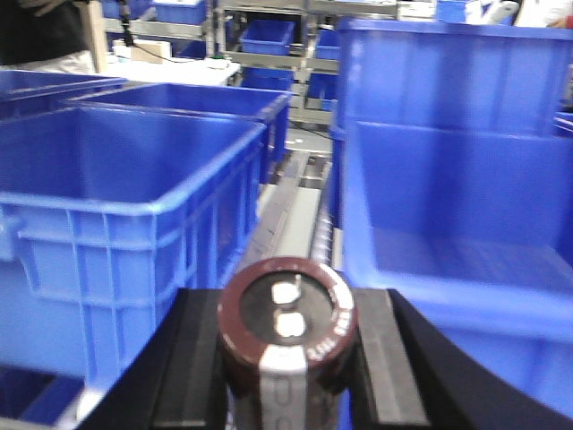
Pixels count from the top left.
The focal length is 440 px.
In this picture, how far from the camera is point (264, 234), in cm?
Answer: 64.9
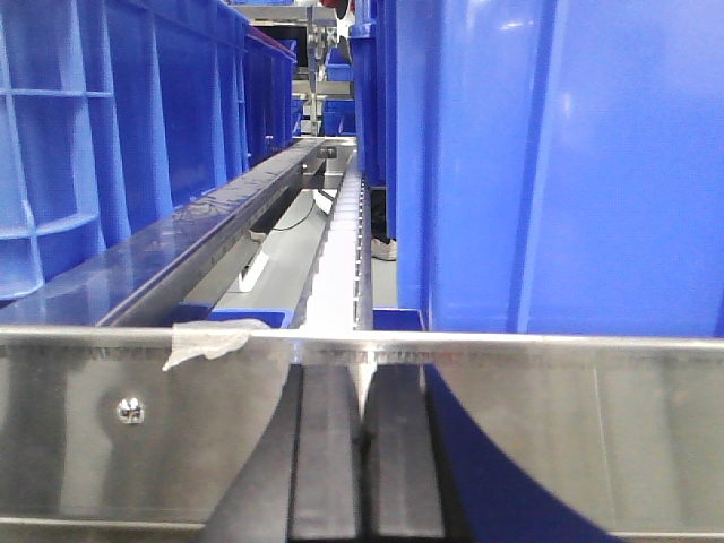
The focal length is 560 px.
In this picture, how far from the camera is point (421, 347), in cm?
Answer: 18.2
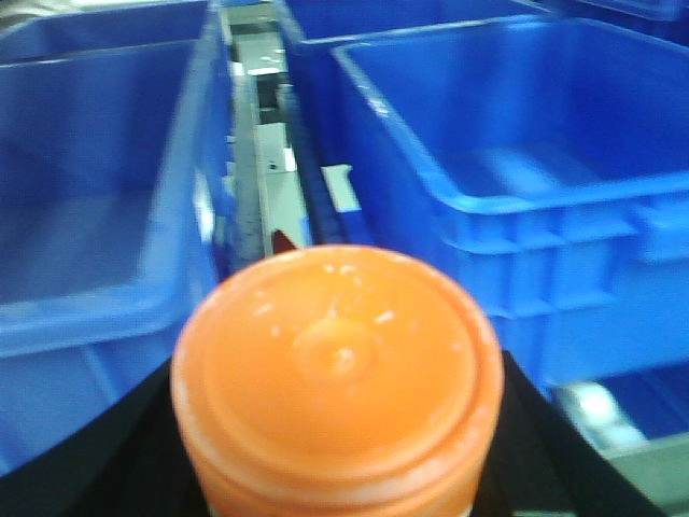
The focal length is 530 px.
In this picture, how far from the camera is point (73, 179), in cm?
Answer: 64.5
